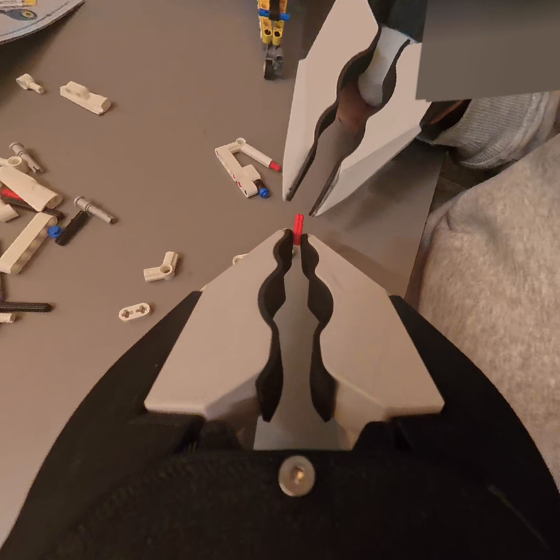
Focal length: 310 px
Prompt: Is the grey desk at (x=157, y=119) less than 13 cm away from where the picture was taken?
Response: no

Prompt: Find the depth of the white angled connector at (x=161, y=268).
Response: 18.7 cm

Prompt: Is pixel (x=242, y=67) more than 41 cm from where the picture was taken?
Response: no

